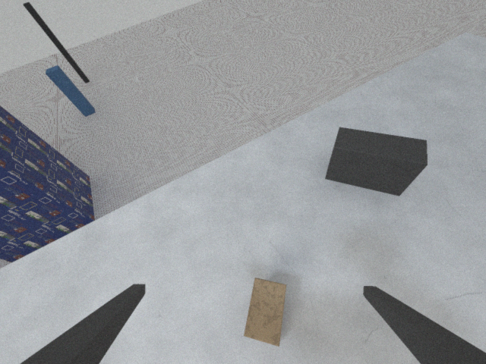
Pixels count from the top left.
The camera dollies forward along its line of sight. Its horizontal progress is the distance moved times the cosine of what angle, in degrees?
approximately 55 degrees
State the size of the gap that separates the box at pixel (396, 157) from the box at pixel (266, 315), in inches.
approximately 6.0 inches
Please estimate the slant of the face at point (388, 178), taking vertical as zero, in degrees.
approximately 0 degrees
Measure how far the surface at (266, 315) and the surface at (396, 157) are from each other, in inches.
approximately 7.7 inches
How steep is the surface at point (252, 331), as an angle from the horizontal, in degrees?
approximately 0 degrees
